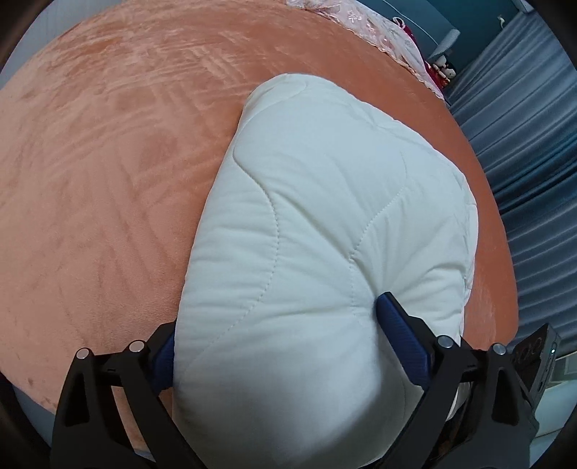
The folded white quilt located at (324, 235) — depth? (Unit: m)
0.111

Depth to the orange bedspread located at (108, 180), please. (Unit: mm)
135

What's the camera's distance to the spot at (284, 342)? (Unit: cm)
8.7

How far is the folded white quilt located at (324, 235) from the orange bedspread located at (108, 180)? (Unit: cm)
17.5

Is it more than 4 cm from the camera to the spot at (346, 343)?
yes

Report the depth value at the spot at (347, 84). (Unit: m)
0.358

